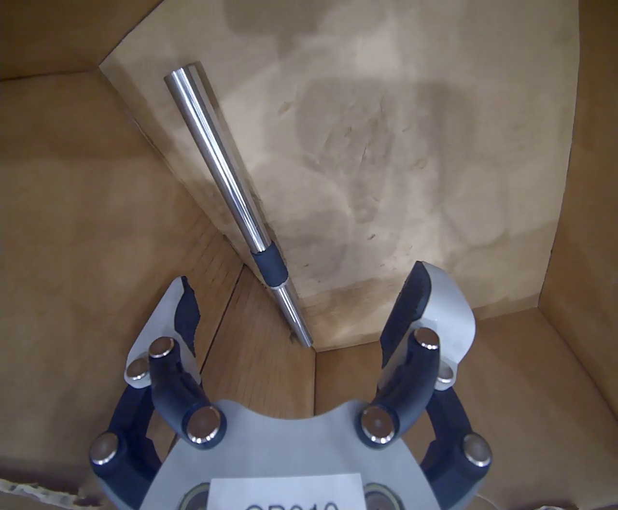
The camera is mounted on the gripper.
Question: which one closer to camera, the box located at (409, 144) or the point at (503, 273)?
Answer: The box located at (409, 144)

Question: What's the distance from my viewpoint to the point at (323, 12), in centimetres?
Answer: 10.2 centimetres

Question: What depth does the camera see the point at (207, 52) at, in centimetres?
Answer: 11.5 centimetres

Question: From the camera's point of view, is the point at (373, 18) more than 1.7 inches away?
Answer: Yes

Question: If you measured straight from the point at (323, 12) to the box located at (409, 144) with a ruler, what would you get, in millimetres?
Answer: 84 millimetres

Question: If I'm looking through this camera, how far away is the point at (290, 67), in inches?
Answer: 4.7 inches

